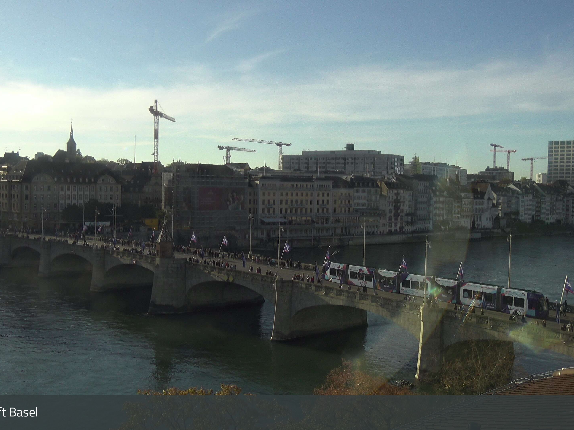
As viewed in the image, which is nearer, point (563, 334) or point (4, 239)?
point (563, 334)

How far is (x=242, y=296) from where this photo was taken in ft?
165

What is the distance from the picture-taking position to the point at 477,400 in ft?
52.4

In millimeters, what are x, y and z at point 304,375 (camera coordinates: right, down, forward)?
(873, 8108, 32035)

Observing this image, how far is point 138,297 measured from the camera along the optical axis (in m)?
54.5

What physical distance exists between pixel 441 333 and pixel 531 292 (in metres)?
5.39

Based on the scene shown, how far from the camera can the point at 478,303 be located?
109 ft

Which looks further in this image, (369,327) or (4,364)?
(369,327)

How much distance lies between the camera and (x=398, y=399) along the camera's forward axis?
902 inches

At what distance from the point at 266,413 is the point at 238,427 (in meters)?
1.95

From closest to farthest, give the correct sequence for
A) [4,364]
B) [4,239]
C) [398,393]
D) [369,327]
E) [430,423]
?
[430,423] → [398,393] → [4,364] → [369,327] → [4,239]

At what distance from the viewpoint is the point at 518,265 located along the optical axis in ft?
237

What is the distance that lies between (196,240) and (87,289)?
10.8 m

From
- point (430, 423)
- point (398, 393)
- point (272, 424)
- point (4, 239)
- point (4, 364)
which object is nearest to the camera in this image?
point (430, 423)

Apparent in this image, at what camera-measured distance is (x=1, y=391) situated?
95.2 feet

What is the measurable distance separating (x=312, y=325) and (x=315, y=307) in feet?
3.96

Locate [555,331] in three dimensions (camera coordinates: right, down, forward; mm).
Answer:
(10859, 4725, 26006)

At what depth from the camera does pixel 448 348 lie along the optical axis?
2954 centimetres

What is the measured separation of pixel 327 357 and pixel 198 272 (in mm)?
14570

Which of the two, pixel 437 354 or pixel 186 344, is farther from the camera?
pixel 186 344

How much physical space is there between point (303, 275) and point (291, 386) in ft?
41.1

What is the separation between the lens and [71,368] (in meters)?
32.7

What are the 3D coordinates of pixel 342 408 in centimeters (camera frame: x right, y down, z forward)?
(183, 641, 2115)
